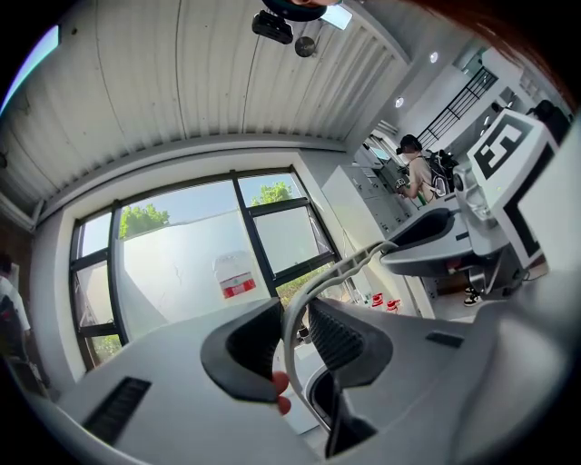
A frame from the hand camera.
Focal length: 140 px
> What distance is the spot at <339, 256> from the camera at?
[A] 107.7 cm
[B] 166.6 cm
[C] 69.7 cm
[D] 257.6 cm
[B] 166.6 cm
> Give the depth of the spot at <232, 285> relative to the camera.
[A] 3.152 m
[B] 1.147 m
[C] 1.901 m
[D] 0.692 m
[D] 0.692 m
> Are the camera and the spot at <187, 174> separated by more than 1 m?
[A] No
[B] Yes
[B] Yes
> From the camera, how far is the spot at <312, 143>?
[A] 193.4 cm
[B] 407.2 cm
[A] 193.4 cm
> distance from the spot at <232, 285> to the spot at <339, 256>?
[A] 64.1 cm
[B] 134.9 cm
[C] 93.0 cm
[B] 134.9 cm
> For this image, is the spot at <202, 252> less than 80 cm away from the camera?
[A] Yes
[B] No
[B] No
